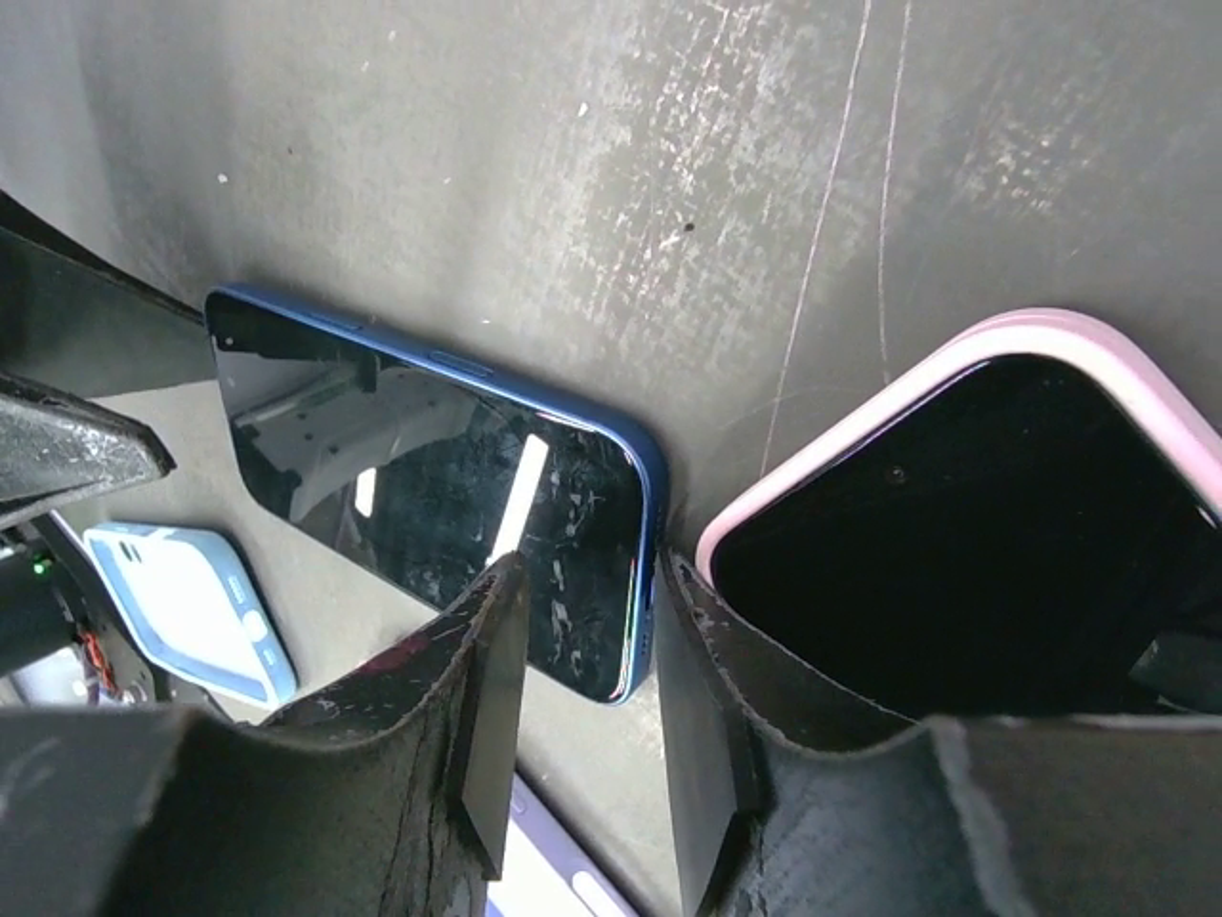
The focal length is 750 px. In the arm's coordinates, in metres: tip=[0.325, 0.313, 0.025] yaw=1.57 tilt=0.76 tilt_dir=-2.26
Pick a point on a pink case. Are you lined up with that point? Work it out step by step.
Pink case: at (1075, 339)
Going straight down, the gripper lands at: (601, 559)
Gap right in the picture ≈ 0.072 m
Gap up in the picture ≈ 0.057 m
Picture right, in the arm's axes = (cos(yaw), sin(yaw)) = (cos(1.57), sin(1.57)) = (0.001, 1.000)
Picture up, in the arm's axes = (-sin(yaw), cos(yaw)) = (-1.000, 0.001)
Move = gap right × picture right + gap up × picture up = 0.072 × (0.001, 1.000) + 0.057 × (-1.000, 0.001) = (-0.057, 0.072) m
Goal = tip + move = (0.325, 0.313) + (-0.057, 0.072) = (0.268, 0.385) m
Distance to move = √((-0.057)² + 0.072²) = 0.092 m
Lined up (within 0.02 m)? 0.092 ≥ 0.02, so no
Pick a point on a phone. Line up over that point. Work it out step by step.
Phone: at (413, 457)
Going straight down, the gripper lands at: (601, 559)
Gap right in the picture ≈ -0.055 m
Gap up in the picture ≈ 0.008 m
Picture right, in the arm's axes = (cos(yaw), sin(yaw)) = (cos(1.57), sin(1.57)) = (0.001, 1.000)
Picture up, in the arm's axes = (-sin(yaw), cos(yaw)) = (-1.000, 0.001)
Move = gap right × picture right + gap up × picture up = -0.055 × (0.001, 1.000) + 0.008 × (-1.000, 0.001) = (-0.008, -0.055) m
Goal = tip + move = (0.325, 0.313) + (-0.008, -0.055) = (0.317, 0.258) m
Distance to move = √((-0.008)² + (-0.055)²) = 0.056 m
Already lined up (within 0.02 m)? 0.056 ≥ 0.02, so no
